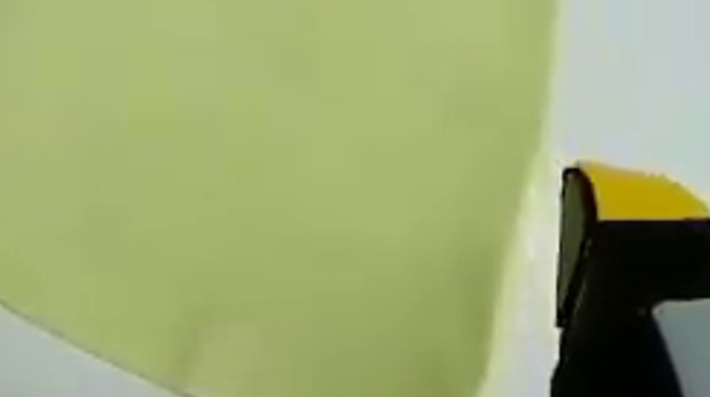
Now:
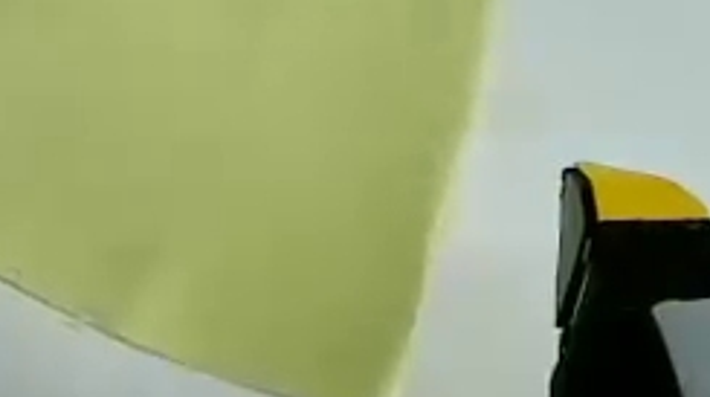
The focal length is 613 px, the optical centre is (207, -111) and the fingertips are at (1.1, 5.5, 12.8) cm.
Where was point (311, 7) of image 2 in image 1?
[373, 47]
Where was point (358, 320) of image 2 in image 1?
[416, 369]
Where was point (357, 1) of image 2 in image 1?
[421, 40]
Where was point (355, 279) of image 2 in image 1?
[415, 327]
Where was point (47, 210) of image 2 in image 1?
[91, 255]
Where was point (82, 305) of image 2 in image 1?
[126, 356]
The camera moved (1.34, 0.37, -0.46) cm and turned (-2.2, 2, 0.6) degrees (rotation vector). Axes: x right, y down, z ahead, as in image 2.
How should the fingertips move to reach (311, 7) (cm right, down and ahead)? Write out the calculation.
In image 1: (373, 47)
Lens distortion: too large to triangulate
Depth by eye: about 19.8 cm
Right of the camera = (x - centre x) * depth / focal length = (311 - 207) * 19.8 / 613 = 3.4 cm
Down from the camera = (y - centre y) * depth / focal length = (7 - (-111)) * 19.8 / 613 = 3.8 cm
Offset = (right, down, depth) - fingertips = (3.4, 3.8, 19.8) - (1.1, 5.5, 12.8) = (2.3, -1.7, 7.0) cm
If I closed now, would that point be between the fingertips? no
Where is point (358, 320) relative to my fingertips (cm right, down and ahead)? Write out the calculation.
In image 1: (416, 369)
Lens distortion: too large to triangulate
Depth by eye: about 12.6 cm
Right of the camera: about 3.9 cm
Down from the camera: about 11.1 cm
Offset = (right, down, depth) - fingertips = (3.9, 11.1, 12.6) - (1.1, 5.5, 12.8) = (2.8, 5.6, -0.2) cm
If I closed now, would that point be between the fingertips? no
